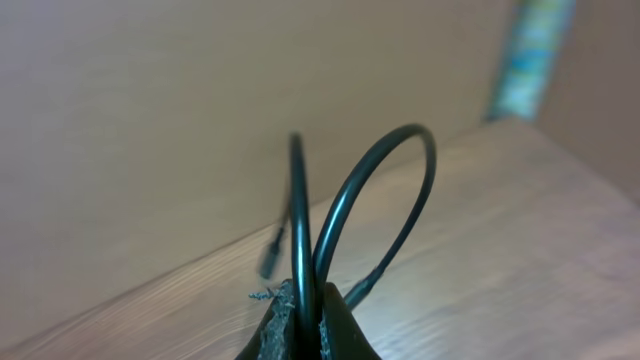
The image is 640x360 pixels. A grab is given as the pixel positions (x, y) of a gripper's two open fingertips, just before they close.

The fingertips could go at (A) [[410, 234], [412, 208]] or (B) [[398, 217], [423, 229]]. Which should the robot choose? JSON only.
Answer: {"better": "B", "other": "too_narrow"}

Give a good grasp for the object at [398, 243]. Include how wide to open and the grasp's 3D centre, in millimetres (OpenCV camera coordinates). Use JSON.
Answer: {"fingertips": [[397, 223], [418, 232]], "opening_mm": 37, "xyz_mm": [151, 82, 536]}

